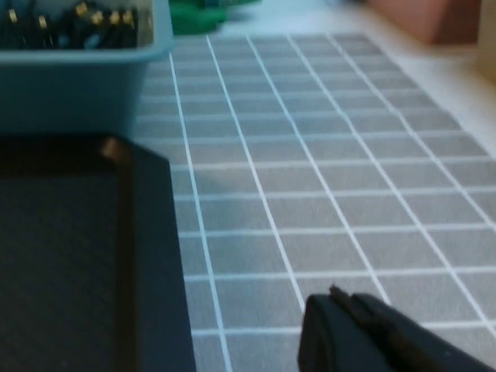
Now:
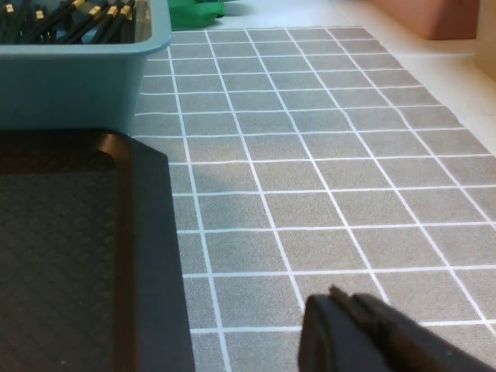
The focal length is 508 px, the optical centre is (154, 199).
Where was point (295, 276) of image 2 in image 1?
[297, 278]
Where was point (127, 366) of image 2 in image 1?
[127, 367]
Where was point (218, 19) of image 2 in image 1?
[219, 25]
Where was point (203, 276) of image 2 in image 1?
[204, 278]
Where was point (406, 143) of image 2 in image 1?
[407, 146]
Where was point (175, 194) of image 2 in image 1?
[177, 197]
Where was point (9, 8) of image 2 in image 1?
[13, 16]
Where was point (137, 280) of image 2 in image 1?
[138, 282]
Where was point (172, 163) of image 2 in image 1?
[174, 167]
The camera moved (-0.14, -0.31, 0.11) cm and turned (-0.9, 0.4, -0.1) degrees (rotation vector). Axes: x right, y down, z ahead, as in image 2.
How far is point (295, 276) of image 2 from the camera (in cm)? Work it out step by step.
In image 1: (297, 278)
Lens distortion: small
Corrected for the turn = (297, 278) rotated by (0.9, -0.4, 0.1) degrees = (293, 270)
Parallax in y = 270 − 276 = -6 px, too small to triangulate
Depth by eye ≈ 29.5 cm
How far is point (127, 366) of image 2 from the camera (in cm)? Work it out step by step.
In image 1: (127, 367)
Lens distortion: small
Corrected for the turn = (127, 367) rotated by (0.9, -0.4, 0.1) degrees = (123, 358)
Parallax in y = 358 − 366 = -8 px, too small to triangulate
Depth by eye ≈ 23.6 cm
